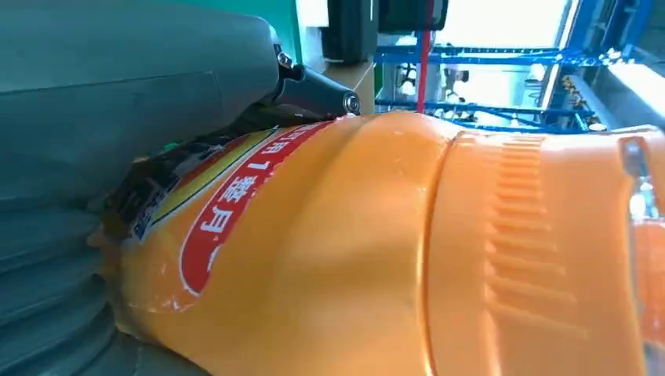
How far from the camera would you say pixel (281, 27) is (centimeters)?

66.0 centimeters

